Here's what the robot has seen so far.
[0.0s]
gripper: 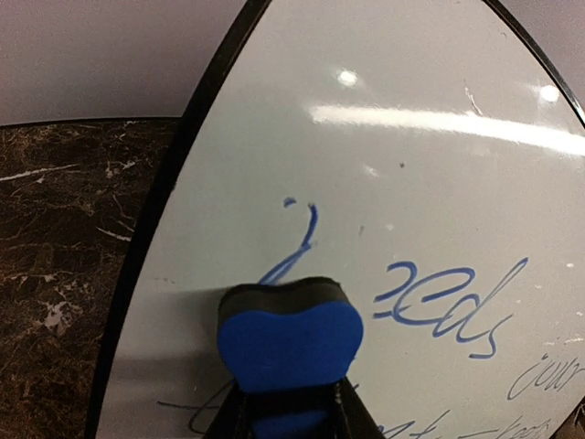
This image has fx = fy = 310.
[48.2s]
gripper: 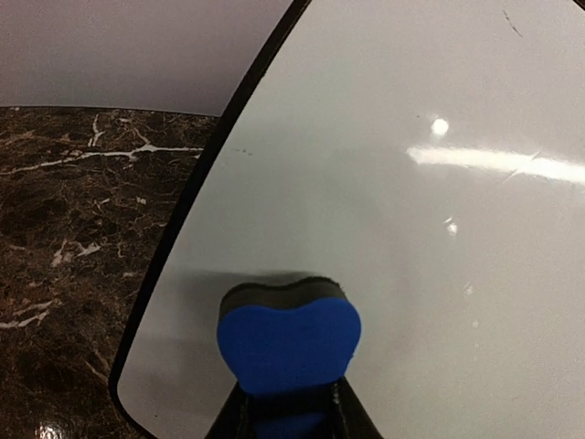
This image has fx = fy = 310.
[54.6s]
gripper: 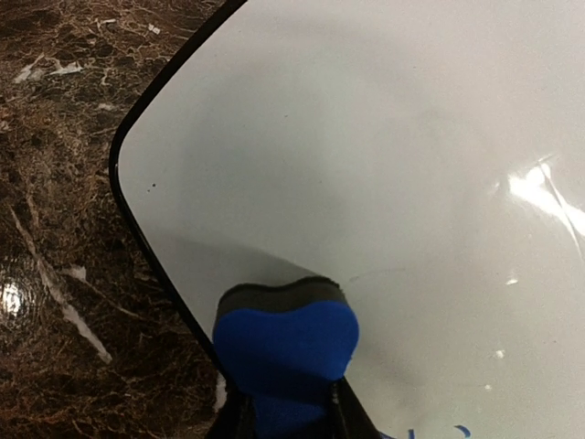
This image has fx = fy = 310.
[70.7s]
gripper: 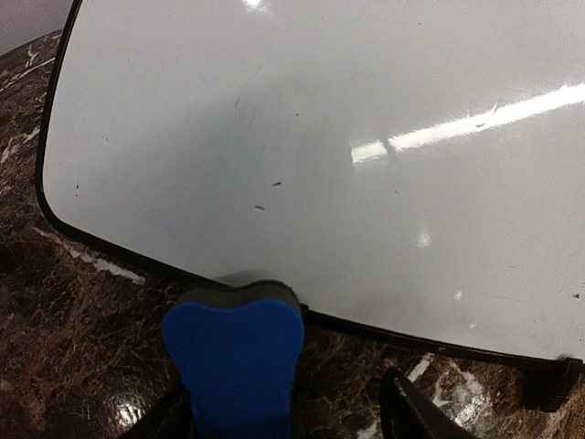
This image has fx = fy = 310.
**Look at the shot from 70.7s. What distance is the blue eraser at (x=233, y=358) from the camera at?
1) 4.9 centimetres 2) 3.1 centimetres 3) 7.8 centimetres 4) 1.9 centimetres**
3) 7.8 centimetres

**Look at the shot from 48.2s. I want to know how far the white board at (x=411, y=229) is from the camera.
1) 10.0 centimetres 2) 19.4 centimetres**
1) 10.0 centimetres

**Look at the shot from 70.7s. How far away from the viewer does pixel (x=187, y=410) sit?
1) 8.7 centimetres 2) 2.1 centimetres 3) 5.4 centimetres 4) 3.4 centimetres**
1) 8.7 centimetres

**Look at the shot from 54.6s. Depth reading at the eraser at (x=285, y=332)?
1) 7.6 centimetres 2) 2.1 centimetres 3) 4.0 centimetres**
1) 7.6 centimetres

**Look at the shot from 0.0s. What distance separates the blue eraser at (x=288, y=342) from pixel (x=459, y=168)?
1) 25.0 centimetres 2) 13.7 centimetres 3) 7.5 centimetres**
3) 7.5 centimetres

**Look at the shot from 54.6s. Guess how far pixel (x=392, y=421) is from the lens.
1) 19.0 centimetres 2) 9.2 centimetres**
2) 9.2 centimetres

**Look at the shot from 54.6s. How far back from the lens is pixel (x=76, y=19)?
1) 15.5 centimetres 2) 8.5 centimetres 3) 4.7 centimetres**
1) 15.5 centimetres

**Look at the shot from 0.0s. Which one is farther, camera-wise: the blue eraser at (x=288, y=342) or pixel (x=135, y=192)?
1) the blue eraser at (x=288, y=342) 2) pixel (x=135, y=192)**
2) pixel (x=135, y=192)

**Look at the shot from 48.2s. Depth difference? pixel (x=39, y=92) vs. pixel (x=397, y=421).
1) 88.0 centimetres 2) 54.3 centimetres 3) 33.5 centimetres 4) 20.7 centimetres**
4) 20.7 centimetres

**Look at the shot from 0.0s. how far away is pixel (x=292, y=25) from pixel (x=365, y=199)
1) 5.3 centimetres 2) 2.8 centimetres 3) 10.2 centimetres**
1) 5.3 centimetres

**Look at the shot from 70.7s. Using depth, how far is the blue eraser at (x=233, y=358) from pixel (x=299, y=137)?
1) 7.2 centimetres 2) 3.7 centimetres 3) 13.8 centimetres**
1) 7.2 centimetres

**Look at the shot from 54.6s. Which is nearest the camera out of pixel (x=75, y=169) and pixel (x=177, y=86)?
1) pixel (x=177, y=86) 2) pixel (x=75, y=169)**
1) pixel (x=177, y=86)

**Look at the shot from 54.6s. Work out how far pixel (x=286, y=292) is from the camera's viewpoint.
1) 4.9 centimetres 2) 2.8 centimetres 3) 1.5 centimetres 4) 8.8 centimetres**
4) 8.8 centimetres

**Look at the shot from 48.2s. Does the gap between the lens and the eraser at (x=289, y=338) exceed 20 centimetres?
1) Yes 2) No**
2) No

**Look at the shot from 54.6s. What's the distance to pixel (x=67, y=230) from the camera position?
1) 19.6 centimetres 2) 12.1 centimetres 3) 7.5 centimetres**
2) 12.1 centimetres

